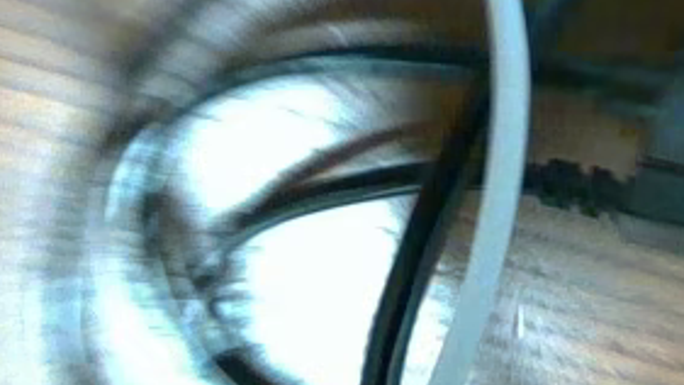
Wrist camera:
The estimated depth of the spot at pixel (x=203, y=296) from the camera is 12.3 cm.
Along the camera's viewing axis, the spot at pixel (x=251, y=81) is 11.0 cm out.
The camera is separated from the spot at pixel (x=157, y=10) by 10.9 cm.
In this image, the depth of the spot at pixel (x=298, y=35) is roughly 10.7 cm.
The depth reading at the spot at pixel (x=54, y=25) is 11.1 cm.
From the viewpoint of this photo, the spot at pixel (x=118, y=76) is 11.3 cm away.
